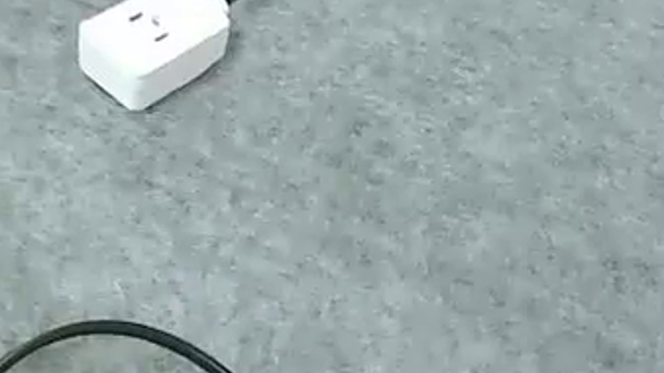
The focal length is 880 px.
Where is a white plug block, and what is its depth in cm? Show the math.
Position in the image: (150, 44)
Edges: (88, 77), (227, 8)
Size in the image = sqrt((227 - 88)^2 + (77 - 8)^2) = 155 px
True size ≈ 5.6 cm
Depth = focal length * true size / size in the image = 880 * 5.6 / 155 = 31.8 cm
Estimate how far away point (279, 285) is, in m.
0.287
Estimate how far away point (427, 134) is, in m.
0.342
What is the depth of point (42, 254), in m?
0.270
